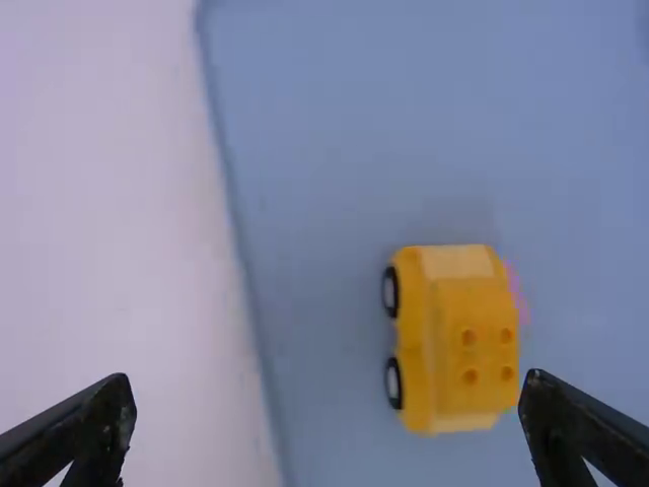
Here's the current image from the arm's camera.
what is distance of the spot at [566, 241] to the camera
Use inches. 9.3 in
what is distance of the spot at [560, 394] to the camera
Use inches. 3.1 in
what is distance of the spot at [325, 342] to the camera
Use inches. 8.8 in
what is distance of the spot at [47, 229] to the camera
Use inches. 8.6 in
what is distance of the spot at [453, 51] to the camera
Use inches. 9.4 in
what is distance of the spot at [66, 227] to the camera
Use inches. 8.7 in
